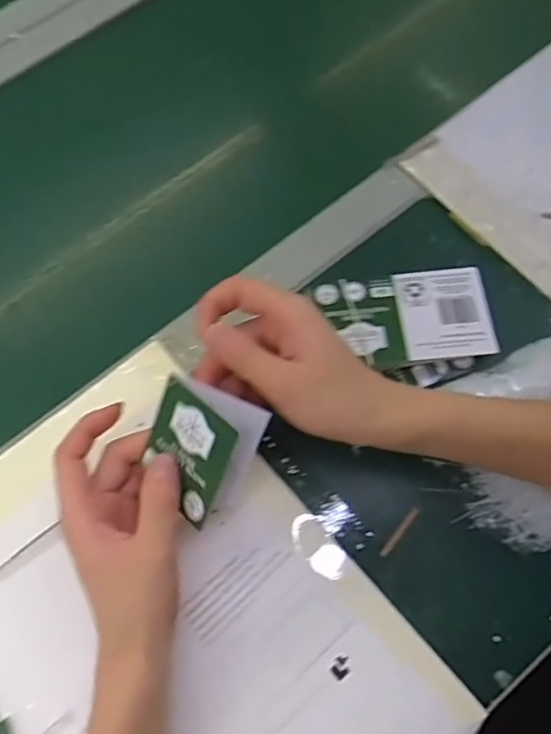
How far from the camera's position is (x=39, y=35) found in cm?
57.0

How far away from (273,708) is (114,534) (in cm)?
14.8

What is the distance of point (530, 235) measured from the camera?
467mm

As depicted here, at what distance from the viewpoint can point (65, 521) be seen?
13.30 inches

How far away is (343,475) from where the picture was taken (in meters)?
0.41

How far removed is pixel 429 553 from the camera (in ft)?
1.28

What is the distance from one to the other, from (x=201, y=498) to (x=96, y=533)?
6.4cm

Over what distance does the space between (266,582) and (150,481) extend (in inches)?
4.63

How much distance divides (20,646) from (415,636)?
0.26 metres

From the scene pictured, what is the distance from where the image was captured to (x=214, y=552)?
1.291 feet

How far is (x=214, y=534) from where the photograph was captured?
0.40 metres

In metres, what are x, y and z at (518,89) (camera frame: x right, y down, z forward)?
(0.222, -0.254, 0.533)

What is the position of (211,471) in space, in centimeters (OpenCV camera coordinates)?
(-3.5, 5.8, 32.3)

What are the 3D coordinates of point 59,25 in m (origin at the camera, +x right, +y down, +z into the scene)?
(-0.212, -0.335, 0.573)

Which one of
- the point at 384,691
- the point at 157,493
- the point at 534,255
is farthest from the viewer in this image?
the point at 534,255

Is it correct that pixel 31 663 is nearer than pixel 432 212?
Yes

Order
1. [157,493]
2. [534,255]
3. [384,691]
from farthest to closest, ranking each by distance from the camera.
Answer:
1. [534,255]
2. [384,691]
3. [157,493]

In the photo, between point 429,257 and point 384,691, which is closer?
point 384,691

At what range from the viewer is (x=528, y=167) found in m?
0.51

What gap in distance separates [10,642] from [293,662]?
187 mm

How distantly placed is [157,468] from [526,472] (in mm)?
227

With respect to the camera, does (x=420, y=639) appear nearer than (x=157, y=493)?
No

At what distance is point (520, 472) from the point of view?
0.37 meters
